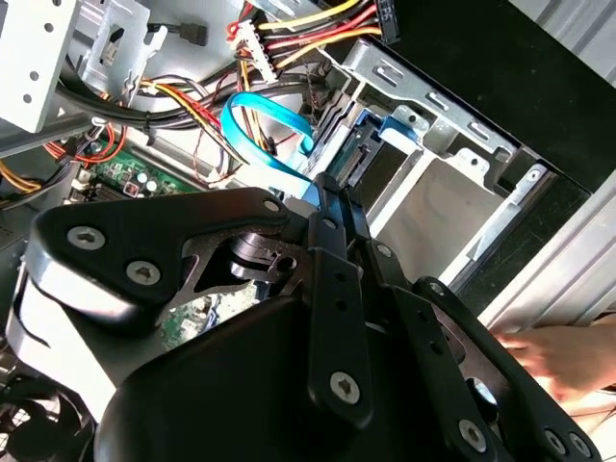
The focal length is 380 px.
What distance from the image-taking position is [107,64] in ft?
0.796

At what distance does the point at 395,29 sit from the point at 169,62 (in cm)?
22.8

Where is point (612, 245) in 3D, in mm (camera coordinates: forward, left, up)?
(370, -301, -17)

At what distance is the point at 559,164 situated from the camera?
0.156 meters

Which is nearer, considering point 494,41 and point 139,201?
point 139,201

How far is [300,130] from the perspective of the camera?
214mm

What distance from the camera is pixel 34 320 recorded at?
7.5cm

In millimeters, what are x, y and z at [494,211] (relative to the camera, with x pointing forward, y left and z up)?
(174, -86, 8)

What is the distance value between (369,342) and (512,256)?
0.117 metres

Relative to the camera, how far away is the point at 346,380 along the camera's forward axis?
0.067m

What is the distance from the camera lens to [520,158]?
0.527ft

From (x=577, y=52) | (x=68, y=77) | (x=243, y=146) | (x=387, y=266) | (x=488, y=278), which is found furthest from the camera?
(x=577, y=52)

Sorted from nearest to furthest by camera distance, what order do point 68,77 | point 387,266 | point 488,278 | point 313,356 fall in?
1. point 313,356
2. point 387,266
3. point 488,278
4. point 68,77

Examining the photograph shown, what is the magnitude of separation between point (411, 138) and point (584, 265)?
0.327 meters

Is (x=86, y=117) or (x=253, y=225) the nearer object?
(x=253, y=225)

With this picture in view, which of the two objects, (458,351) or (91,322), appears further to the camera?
(458,351)

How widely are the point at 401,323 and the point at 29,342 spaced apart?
0.081 m

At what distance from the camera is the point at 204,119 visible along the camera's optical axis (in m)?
0.239

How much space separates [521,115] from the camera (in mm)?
148

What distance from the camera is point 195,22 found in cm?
28.4

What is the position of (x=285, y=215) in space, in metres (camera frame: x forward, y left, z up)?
(0.114, 0.006, 0.004)

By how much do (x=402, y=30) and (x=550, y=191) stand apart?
0.093 metres

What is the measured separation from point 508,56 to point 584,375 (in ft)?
1.215
